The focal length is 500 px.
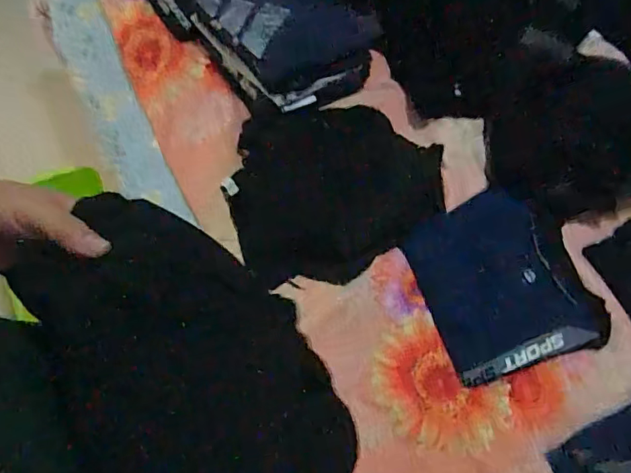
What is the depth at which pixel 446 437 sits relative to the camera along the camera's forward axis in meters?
0.827

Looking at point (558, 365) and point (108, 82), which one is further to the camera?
point (108, 82)

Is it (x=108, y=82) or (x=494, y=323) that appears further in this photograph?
(x=108, y=82)

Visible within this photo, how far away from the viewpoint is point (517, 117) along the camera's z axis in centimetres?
104.6

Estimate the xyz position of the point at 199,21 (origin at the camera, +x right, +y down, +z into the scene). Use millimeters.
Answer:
(-228, -422, 989)

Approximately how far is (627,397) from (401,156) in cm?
59.3

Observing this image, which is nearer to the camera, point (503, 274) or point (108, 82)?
point (503, 274)

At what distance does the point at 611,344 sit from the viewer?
2.962 ft

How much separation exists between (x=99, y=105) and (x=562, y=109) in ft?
3.152

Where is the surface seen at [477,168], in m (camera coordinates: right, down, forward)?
(0.322, -0.136, 1.002)

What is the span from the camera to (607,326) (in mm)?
901

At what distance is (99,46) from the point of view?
1.021 m

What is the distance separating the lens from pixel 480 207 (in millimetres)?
974

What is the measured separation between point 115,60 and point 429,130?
2.138ft

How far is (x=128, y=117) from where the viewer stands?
104.0 cm

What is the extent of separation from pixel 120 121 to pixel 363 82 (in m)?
0.514

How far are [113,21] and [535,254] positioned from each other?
945mm

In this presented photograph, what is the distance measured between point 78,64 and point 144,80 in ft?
0.557

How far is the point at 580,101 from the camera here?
40.08 inches

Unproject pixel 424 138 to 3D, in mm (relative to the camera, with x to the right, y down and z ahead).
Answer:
(220, -198, 1016)

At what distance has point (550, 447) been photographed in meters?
0.845
